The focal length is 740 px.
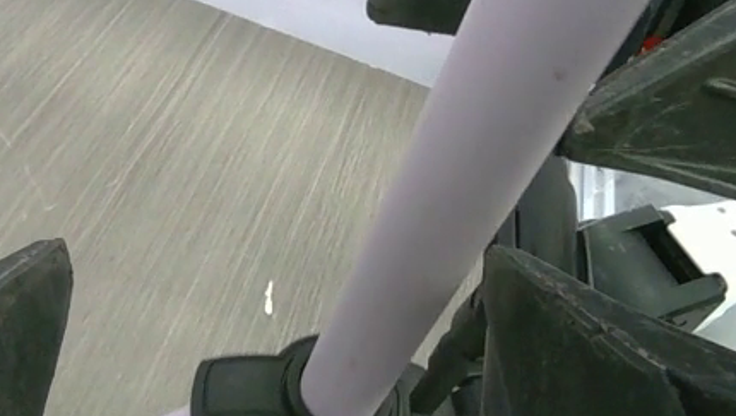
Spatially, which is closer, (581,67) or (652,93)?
(581,67)

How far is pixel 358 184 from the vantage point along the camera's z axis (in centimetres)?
60.1

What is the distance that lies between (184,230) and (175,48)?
0.20 meters

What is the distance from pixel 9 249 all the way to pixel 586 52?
0.46 metres

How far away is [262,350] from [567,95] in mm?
405

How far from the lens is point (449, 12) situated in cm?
24.5

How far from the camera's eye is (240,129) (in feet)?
1.98

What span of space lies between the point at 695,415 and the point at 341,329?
8.3 cm

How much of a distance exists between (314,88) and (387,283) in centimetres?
53.9

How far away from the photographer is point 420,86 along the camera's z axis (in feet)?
2.31

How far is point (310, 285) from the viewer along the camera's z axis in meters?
0.53

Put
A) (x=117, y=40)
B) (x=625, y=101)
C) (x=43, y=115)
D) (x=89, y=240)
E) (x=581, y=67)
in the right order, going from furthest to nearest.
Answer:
(x=117, y=40) > (x=43, y=115) > (x=89, y=240) > (x=625, y=101) > (x=581, y=67)

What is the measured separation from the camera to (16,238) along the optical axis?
1.578ft

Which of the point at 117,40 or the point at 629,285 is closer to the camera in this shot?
the point at 629,285

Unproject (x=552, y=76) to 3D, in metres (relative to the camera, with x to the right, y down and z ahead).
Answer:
(0.025, -0.018, 0.102)

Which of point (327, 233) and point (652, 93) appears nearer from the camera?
point (652, 93)

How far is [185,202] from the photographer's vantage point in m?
0.54

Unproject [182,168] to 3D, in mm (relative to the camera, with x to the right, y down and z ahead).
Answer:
(-144, -31, 560)

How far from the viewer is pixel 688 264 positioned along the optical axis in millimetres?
418

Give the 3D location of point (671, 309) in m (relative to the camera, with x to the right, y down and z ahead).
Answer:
(0.155, 0.051, 0.404)

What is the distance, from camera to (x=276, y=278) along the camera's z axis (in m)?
0.52

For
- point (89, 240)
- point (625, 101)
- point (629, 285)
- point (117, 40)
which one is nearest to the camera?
point (625, 101)
